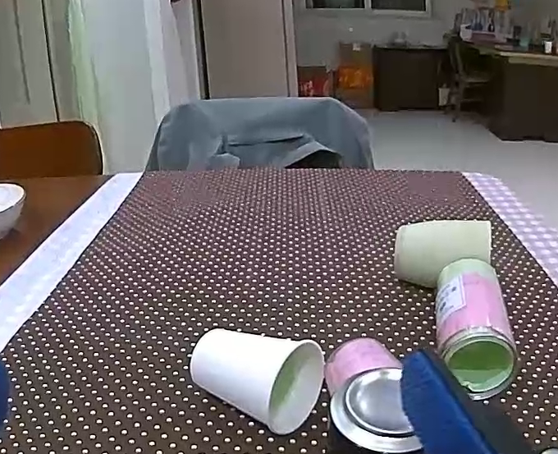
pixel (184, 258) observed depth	24.8 inches
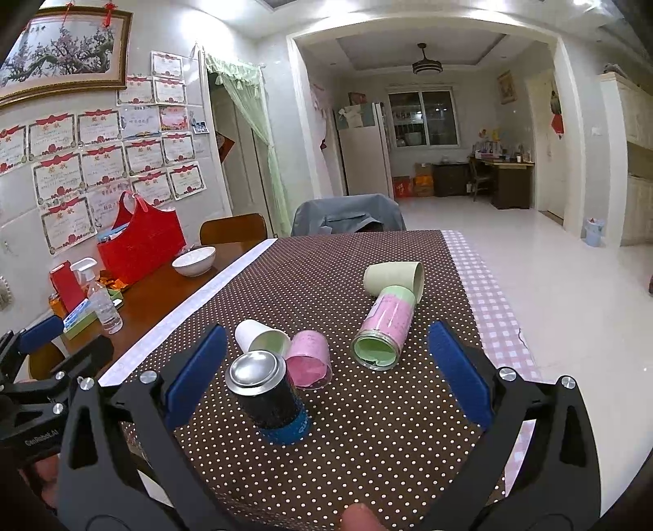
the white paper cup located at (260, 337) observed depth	13.2 inches
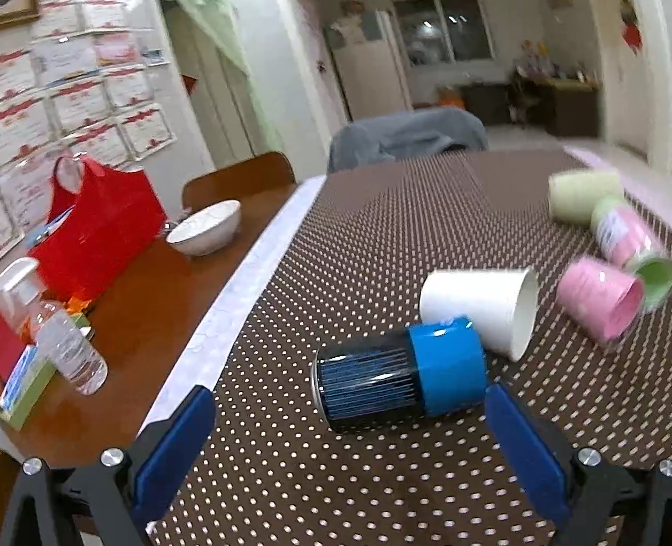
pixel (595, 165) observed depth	20.0 inches
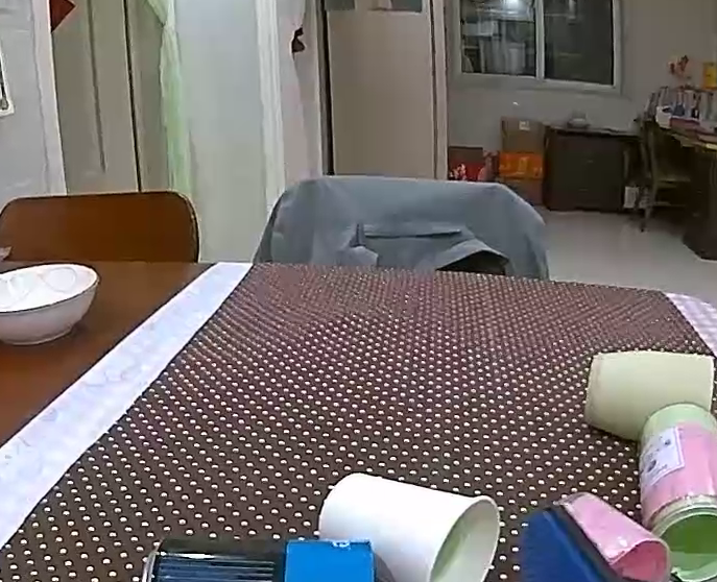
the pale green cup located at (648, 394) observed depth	18.3 inches
